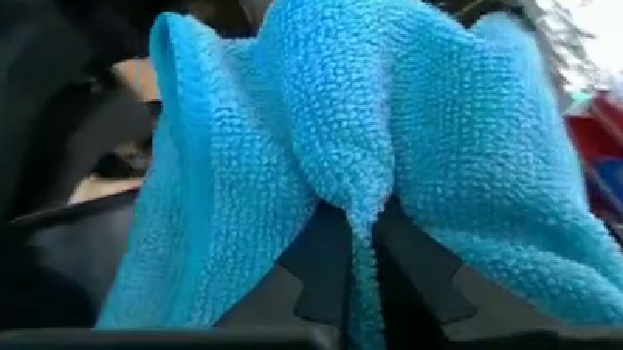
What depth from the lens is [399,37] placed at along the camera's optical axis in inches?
3.98

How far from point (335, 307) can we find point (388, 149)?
3.9cm

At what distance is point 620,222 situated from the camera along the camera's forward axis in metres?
3.168

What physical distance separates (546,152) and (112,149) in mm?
123

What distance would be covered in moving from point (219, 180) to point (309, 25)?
35mm

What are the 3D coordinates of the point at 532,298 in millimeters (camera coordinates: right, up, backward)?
(35, -19, -81)

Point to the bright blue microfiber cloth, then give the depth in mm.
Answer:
[358, 90], 95 mm

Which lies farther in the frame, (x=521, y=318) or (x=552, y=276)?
(x=552, y=276)

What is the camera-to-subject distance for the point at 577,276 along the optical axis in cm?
8.2

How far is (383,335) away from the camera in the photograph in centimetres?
8.6

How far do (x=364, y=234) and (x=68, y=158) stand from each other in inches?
3.57

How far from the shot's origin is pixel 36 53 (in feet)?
0.424

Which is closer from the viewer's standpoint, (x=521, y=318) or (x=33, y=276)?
(x=521, y=318)

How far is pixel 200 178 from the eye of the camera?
93 millimetres

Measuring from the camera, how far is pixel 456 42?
9.6 cm

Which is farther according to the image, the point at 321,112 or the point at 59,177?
the point at 59,177

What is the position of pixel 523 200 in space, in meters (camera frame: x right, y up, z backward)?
(0.036, -0.004, -0.087)

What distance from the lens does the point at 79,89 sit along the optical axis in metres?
0.143
